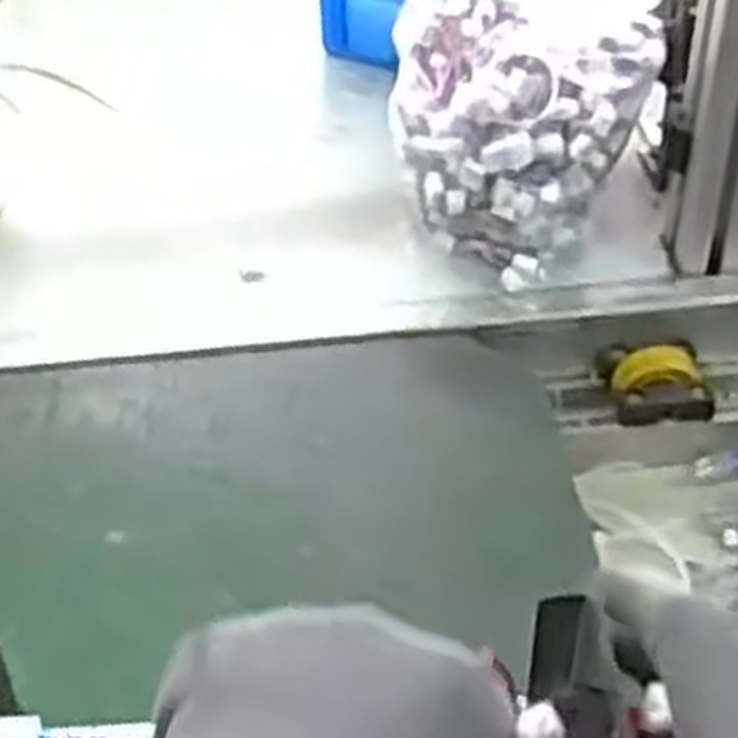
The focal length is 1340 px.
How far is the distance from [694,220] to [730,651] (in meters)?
0.474

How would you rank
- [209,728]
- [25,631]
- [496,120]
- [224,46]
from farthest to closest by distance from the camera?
[224,46]
[496,120]
[25,631]
[209,728]

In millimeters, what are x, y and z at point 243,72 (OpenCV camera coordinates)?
(-94, -224, 995)

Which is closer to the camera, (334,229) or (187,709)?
(187,709)

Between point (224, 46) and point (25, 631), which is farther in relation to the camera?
point (224, 46)

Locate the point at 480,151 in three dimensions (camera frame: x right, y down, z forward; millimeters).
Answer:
(63, -123, 761)

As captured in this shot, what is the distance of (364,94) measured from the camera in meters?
0.993

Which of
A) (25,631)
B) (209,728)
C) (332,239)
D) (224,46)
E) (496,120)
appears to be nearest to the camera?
(209,728)

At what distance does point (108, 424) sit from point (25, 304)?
132mm

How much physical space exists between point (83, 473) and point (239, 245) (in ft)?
0.658

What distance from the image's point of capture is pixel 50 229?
86.0 cm

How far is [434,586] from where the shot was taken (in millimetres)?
682

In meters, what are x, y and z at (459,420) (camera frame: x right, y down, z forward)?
(0.048, 0.027, 0.744)

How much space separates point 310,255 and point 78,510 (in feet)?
0.771

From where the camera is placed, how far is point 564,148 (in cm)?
76.6

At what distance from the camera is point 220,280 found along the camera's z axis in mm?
826

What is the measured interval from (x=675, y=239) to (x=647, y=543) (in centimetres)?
17.9

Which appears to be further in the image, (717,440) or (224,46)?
(224,46)

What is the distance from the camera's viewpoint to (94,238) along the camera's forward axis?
86.0 centimetres

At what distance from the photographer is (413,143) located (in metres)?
0.806

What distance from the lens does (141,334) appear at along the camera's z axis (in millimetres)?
799

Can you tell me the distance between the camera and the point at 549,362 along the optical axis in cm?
83.1

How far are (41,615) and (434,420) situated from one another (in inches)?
9.16
